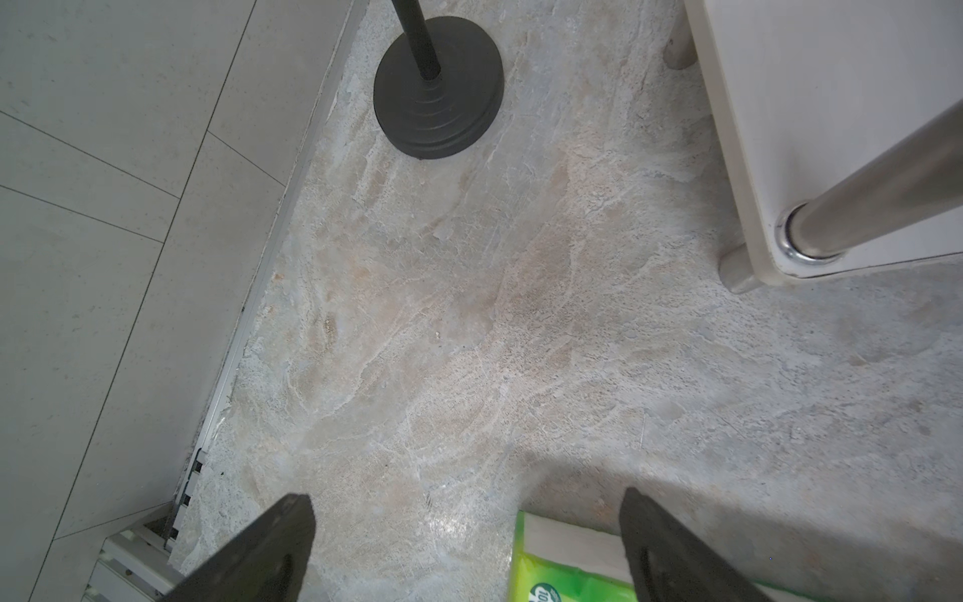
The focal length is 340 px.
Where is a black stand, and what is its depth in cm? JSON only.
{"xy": [437, 88], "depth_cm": 26.8}
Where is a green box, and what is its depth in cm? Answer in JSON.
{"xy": [564, 569], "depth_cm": 16.7}
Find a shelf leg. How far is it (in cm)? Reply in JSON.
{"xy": [814, 223], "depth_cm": 14.7}
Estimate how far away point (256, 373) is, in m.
0.29
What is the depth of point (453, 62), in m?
0.27
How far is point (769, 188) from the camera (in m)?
0.17
